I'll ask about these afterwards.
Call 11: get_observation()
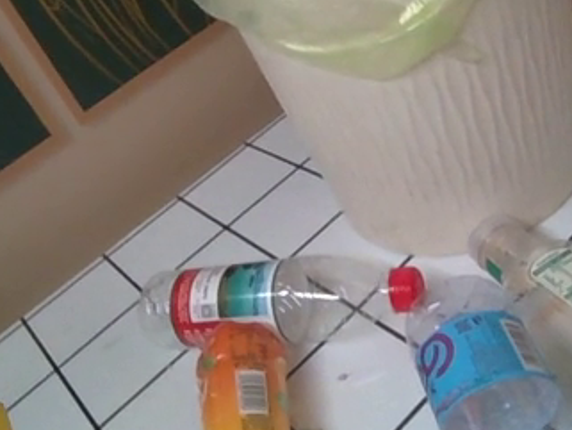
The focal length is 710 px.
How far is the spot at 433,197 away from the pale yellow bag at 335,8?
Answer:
Roughly 0.169m.
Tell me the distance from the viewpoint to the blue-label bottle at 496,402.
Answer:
Roughly 0.365m.
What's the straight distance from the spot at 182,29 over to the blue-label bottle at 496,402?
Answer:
Roughly 0.592m.
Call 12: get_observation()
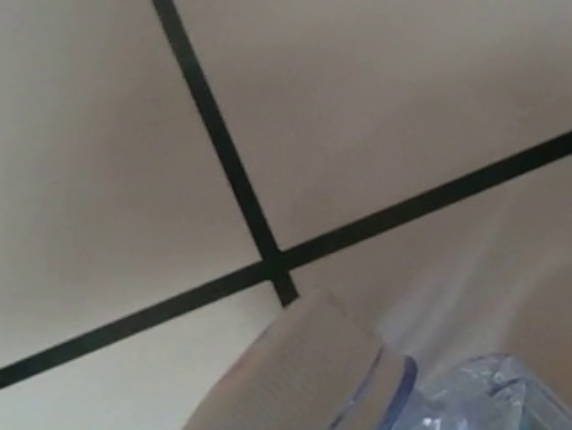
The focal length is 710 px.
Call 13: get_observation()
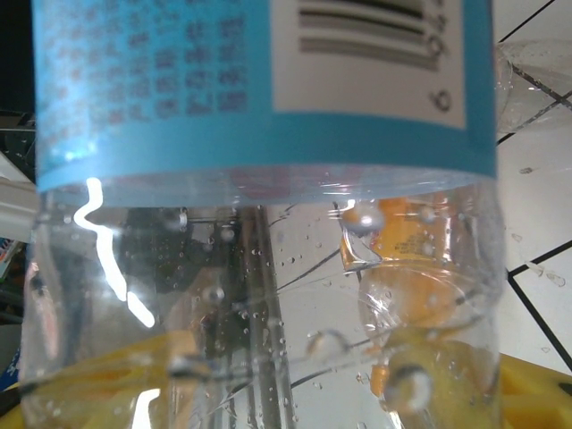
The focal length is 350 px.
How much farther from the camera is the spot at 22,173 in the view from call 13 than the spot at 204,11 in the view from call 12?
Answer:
0.128m.
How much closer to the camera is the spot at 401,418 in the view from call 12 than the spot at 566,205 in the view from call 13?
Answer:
0.098m.
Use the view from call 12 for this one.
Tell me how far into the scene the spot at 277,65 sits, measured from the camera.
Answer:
Roughly 0.127m.
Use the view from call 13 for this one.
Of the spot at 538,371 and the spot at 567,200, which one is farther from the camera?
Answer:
The spot at 567,200.
